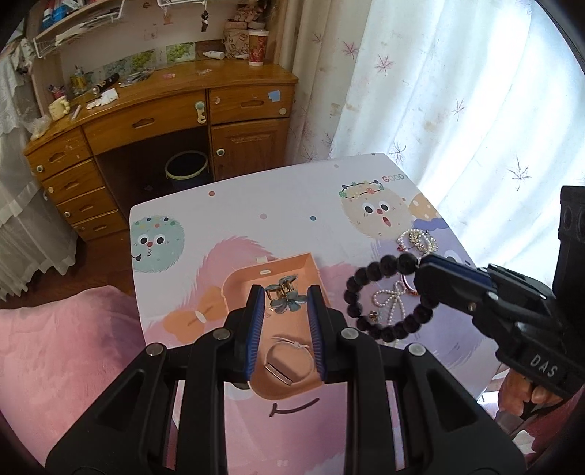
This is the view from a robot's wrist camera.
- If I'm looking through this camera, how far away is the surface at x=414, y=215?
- 46.1 centimeters
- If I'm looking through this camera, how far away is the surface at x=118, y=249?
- 94.1 centimeters
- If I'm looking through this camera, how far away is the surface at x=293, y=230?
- 39.1 centimeters
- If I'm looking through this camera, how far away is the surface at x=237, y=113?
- 75.8 centimeters
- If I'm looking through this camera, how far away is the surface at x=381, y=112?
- 53.9 centimeters
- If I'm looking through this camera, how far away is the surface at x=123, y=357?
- 35.3 centimeters
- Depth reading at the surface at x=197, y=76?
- 65.8 centimeters
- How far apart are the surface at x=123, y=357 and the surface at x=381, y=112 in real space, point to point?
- 92.6 centimeters
